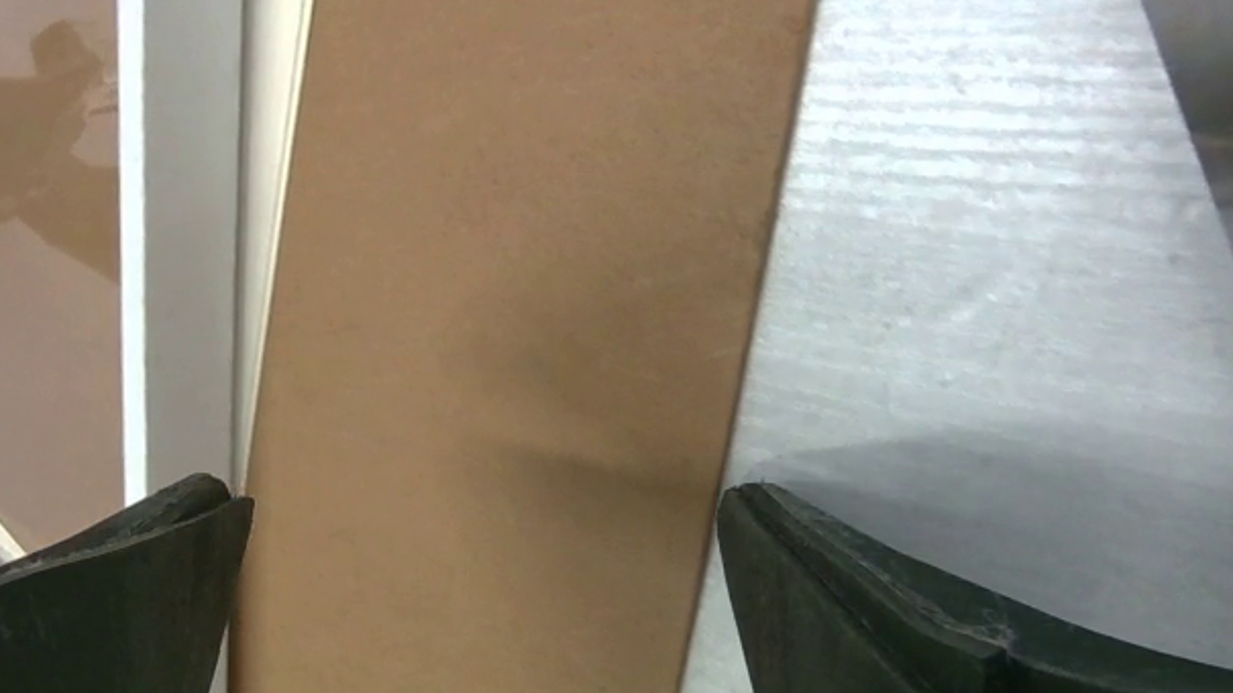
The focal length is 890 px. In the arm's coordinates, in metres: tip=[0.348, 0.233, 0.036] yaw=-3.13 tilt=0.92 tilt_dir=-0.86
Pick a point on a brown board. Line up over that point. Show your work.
Brown board: pixel (557, 43)
Where the gripper would land: (578, 457)
Gap right in the image ≈ -0.006 m
Gap up in the image ≈ 0.076 m
Image right, in the arm's axes = (cos(yaw), sin(yaw)) = (cos(-3.13), sin(-3.13)) = (-1.000, -0.012)
Image up, in the arm's axes = (-sin(yaw), cos(yaw)) = (0.012, -1.000)
Move = gap right * image right + gap up * image up = -0.006 * (-1.000, -0.012) + 0.076 * (0.012, -1.000) = (0.007, -0.076) m
Goal = tip + move = (0.348, 0.233) + (0.007, -0.076) = (0.355, 0.157) m
Distance to move = sqrt(0.007^2 + (-0.076)^2) = 0.076 m
Lined up before moving (within 0.02 m)? 0.076 >= 0.02, so no
